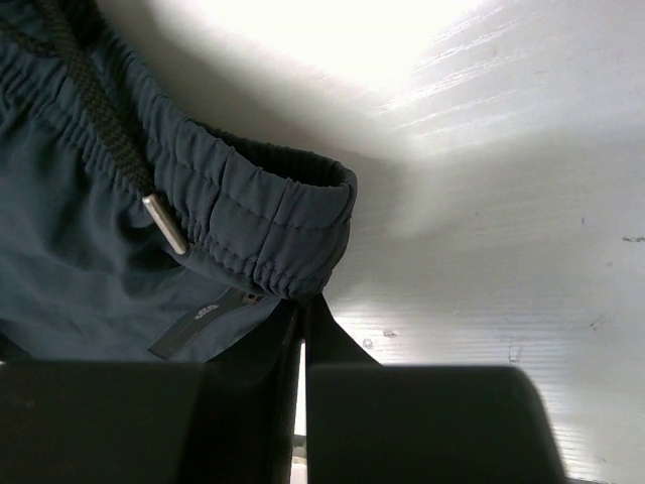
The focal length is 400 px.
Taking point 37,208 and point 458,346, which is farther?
point 458,346

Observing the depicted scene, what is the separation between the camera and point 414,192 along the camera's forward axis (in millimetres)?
130

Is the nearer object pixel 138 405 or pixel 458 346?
pixel 138 405

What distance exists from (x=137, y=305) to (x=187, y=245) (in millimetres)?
47

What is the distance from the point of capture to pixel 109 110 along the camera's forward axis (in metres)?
0.12

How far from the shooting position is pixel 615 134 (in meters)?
0.10

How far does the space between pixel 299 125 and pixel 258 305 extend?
0.06m

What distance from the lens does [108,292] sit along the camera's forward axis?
0.498 feet

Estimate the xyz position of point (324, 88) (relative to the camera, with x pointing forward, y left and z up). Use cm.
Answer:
(11.9, 0.0, 4.8)

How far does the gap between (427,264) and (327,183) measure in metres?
0.05

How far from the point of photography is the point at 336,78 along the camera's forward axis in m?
0.12

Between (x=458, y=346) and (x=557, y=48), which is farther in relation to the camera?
(x=458, y=346)

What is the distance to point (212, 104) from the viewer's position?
0.453ft

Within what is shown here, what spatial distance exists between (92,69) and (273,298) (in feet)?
0.29

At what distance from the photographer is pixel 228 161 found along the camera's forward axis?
112mm

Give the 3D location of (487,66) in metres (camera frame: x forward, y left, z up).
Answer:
(0.099, -0.042, 0.046)

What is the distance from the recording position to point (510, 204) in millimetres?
120

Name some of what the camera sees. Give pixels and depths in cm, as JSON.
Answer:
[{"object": "waistband", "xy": [252, 216], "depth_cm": 11.4}, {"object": "drawstring", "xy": [100, 111], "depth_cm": 11.6}]
